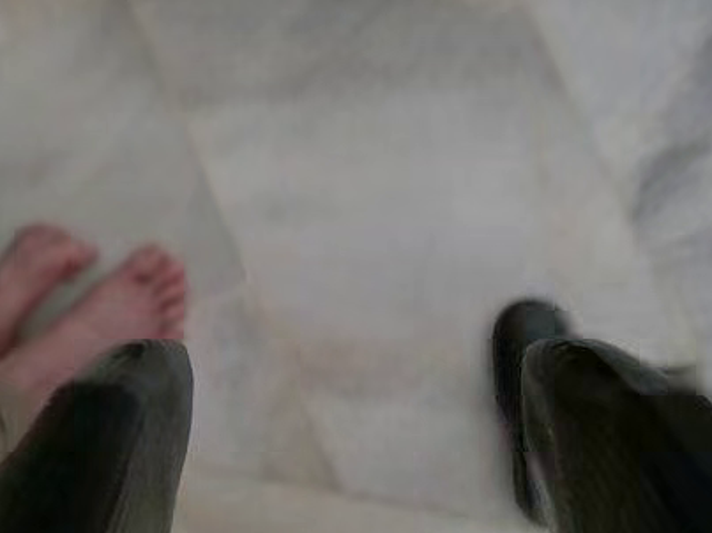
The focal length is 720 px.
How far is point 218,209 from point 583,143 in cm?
33.3

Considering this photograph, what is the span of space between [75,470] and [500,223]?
60.3 cm

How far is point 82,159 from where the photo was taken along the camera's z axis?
27.56 inches

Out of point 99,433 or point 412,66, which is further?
point 412,66

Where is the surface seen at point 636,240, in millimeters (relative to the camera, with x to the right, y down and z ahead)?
(239, -21, 630)

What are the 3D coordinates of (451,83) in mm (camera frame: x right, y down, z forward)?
(83, -161, 652)

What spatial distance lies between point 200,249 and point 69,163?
0.17 metres

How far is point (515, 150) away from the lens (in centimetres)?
64.3

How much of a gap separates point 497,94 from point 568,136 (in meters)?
0.07

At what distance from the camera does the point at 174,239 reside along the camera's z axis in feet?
2.24

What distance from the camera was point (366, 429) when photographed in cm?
65.3

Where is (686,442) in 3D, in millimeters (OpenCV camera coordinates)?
(31, 17, 69)

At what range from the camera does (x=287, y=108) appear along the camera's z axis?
0.67 metres

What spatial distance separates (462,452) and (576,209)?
23.7 centimetres

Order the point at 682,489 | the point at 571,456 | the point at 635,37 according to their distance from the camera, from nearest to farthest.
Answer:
the point at 682,489 → the point at 571,456 → the point at 635,37

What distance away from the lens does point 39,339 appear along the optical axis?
2.080 feet

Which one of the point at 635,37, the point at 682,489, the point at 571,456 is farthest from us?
the point at 635,37

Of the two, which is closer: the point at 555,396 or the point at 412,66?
the point at 555,396

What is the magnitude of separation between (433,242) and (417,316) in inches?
2.68

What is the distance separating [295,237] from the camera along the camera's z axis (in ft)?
2.18

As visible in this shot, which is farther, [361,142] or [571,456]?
[361,142]

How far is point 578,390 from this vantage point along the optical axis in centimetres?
8.5

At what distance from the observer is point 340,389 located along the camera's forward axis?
0.66m
